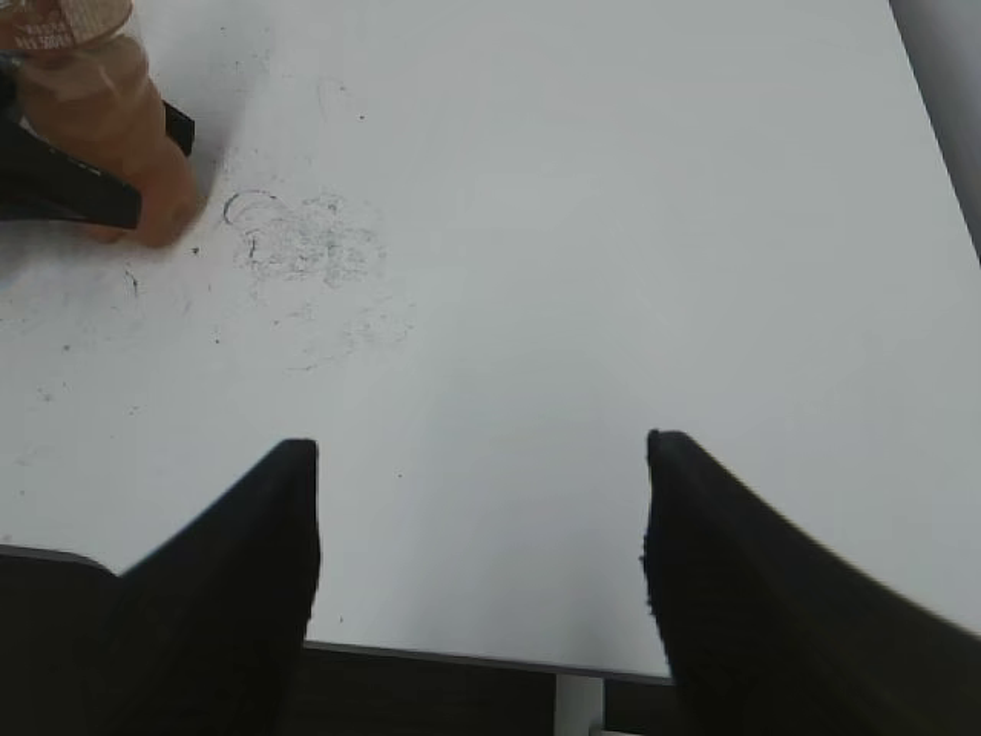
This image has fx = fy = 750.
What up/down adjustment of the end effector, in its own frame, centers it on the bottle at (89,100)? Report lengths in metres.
0.035 m up
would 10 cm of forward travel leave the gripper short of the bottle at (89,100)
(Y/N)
Y
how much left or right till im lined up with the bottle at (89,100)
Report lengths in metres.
0.151 m to the left
